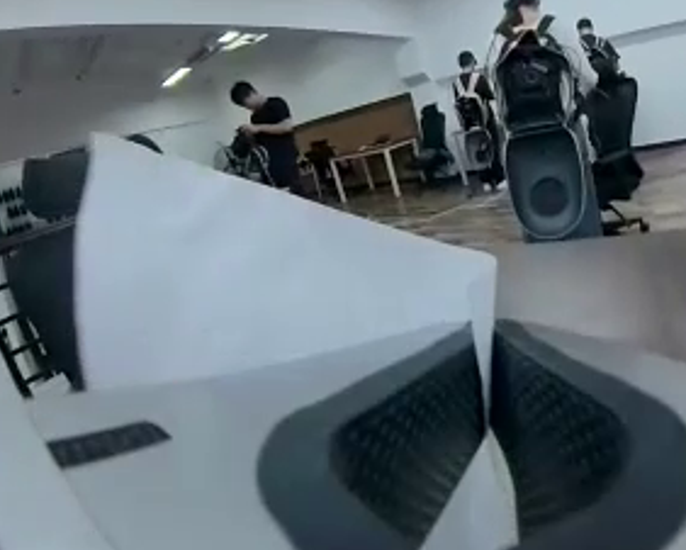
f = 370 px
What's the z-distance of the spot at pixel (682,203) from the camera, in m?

1.837 m.

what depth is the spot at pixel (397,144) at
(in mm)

5022 mm.

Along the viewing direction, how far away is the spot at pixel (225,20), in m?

2.686 m.

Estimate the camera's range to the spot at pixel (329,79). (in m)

5.621 m.

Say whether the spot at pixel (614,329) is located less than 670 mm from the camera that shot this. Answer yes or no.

Yes.

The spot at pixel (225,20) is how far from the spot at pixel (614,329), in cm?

338.9 cm.

